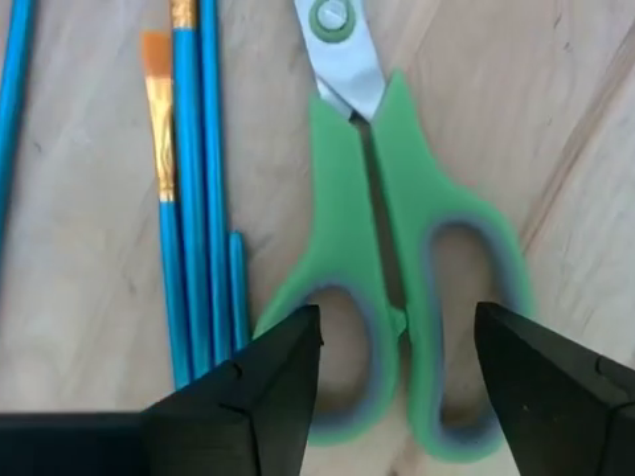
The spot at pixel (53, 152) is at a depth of 5 in.
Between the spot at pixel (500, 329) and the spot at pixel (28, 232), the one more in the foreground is the spot at pixel (500, 329).
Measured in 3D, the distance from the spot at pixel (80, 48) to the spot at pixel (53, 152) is 1 in.
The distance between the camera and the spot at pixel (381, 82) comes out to 4 in.
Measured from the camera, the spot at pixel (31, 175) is 5 in away.
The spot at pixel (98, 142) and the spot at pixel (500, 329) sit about 4 in from each other.
